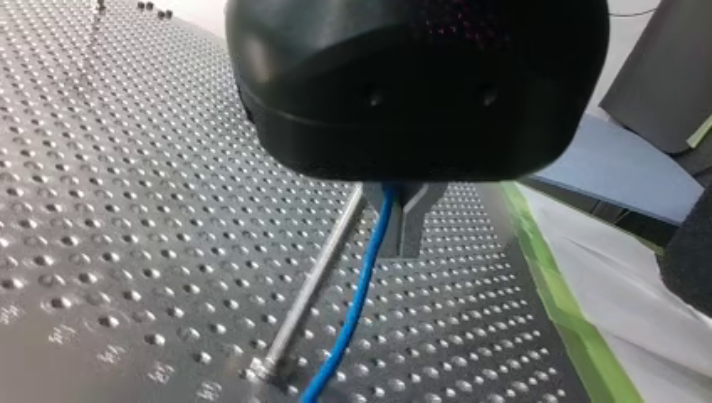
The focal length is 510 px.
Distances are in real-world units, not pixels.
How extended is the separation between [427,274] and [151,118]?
0.808ft

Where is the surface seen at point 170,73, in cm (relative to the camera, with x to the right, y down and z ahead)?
(-19.6, -14.8, 52.4)

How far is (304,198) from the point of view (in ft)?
1.293

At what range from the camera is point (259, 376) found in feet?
0.709

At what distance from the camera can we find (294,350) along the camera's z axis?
24.0 cm

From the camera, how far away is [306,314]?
21.0 cm

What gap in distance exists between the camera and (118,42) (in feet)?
1.768

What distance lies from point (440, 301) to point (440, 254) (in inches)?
2.99

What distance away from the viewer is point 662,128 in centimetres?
123.8

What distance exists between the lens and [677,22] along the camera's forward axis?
1253mm

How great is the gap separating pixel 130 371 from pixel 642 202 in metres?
0.899

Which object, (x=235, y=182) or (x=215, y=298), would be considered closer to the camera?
(x=215, y=298)

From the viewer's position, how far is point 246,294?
260mm

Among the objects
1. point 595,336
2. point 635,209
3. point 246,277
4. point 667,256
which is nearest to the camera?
point 246,277

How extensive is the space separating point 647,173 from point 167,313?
3.421 ft

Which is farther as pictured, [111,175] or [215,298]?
[111,175]

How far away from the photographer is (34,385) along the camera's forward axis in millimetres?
170

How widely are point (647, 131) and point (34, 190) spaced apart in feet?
4.445

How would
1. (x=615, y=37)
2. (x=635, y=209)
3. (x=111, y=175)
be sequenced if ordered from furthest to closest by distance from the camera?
(x=615, y=37) > (x=635, y=209) > (x=111, y=175)

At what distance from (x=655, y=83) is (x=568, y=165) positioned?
1.860ft

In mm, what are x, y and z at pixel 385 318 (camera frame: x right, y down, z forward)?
(14, 59, 297)

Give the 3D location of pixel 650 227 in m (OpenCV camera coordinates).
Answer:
(0.504, 0.018, 0.894)

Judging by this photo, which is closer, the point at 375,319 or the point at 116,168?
the point at 375,319
